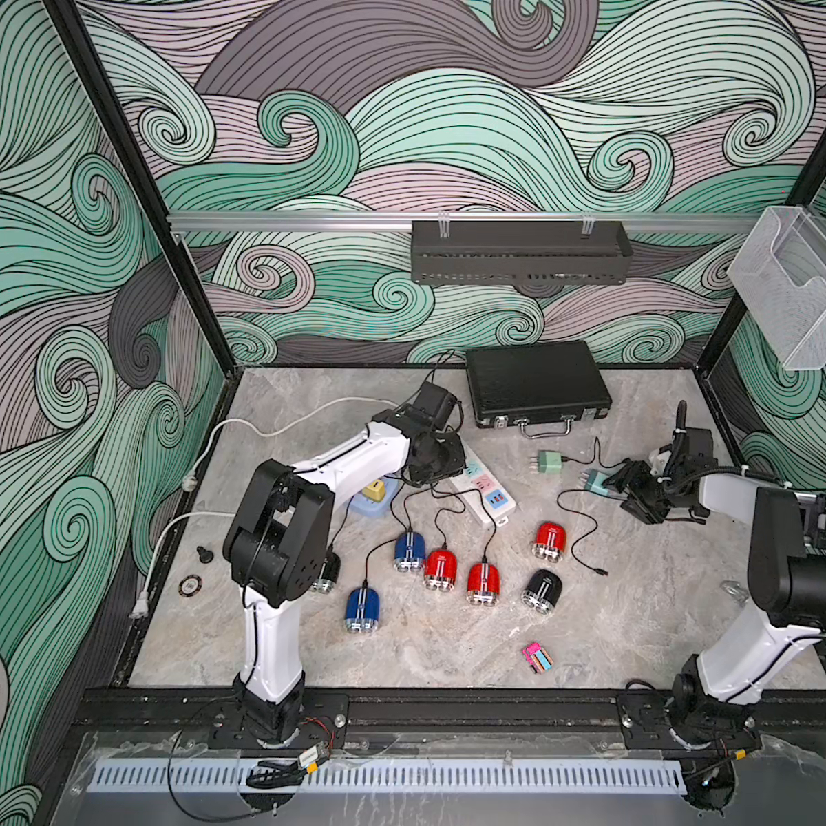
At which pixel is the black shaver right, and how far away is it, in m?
(544, 589), 0.852 m
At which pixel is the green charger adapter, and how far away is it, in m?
(545, 461), 1.033 m
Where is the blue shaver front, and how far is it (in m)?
(361, 606), 0.834 m
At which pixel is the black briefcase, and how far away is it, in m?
(566, 376), 1.161 m
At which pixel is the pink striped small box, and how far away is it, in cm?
(536, 657), 78.5 cm
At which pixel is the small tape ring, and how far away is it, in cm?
(190, 586), 88.4 cm
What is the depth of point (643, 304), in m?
1.16
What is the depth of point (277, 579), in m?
0.51
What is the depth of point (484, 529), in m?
0.95
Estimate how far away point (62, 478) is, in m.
0.74
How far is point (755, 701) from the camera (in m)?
0.62
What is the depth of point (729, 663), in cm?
59.7
